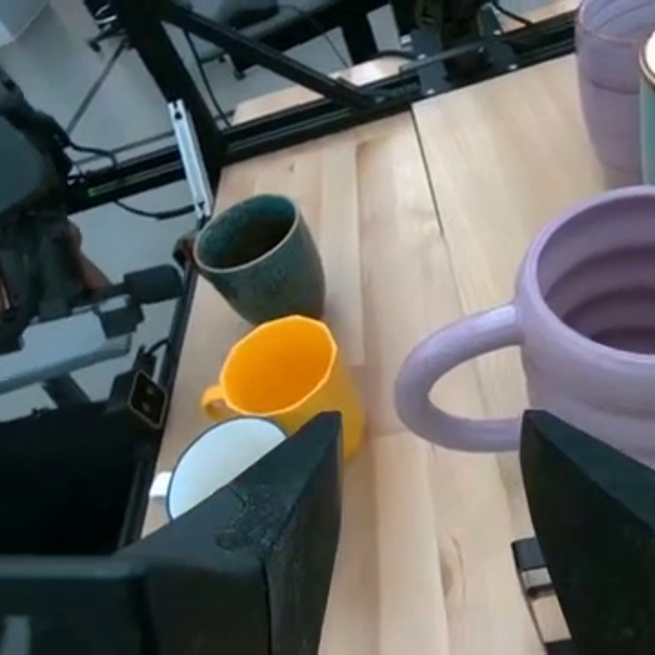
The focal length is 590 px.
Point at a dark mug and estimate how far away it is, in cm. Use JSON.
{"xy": [255, 290], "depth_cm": 50.4}
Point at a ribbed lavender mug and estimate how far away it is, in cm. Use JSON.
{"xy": [652, 319], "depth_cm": 24.1}
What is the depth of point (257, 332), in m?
0.452
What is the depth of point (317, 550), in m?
0.082
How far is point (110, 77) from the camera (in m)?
3.844
